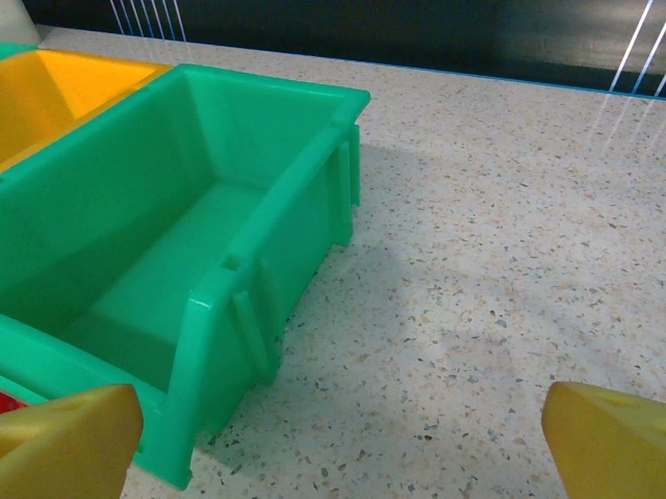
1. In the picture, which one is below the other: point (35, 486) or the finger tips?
point (35, 486)
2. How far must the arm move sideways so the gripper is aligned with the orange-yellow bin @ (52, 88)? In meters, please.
0.201 meters to the left
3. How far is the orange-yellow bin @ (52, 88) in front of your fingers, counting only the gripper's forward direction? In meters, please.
0.236 meters
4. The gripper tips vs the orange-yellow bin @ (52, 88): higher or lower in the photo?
lower
